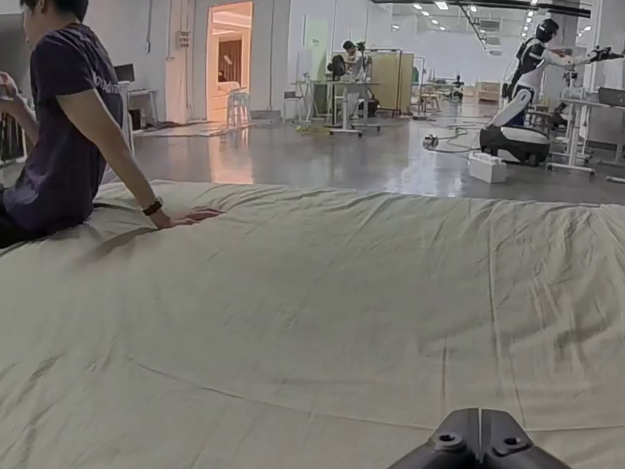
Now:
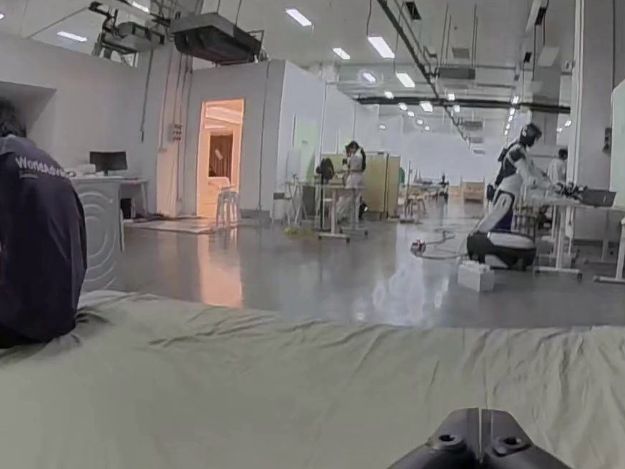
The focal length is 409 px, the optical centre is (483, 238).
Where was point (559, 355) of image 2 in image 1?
[565, 224]
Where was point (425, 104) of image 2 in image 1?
[440, 3]
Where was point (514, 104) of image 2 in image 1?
[533, 6]
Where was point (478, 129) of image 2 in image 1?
[494, 29]
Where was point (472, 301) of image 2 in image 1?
[483, 191]
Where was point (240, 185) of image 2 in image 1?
[250, 87]
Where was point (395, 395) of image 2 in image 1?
[398, 248]
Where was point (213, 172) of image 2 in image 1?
[223, 76]
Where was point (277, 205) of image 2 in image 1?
[288, 105]
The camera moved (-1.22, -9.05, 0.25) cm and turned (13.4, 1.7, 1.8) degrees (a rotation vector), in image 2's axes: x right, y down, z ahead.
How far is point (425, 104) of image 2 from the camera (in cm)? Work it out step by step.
Same point in image 1: (440, 3)
Lens distortion: too large to triangulate
Depth by eye ≈ 702.1 cm
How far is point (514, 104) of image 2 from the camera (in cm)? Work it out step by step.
Same point in image 1: (533, 6)
Lens distortion: too large to triangulate
Depth by eye ≈ 686.6 cm
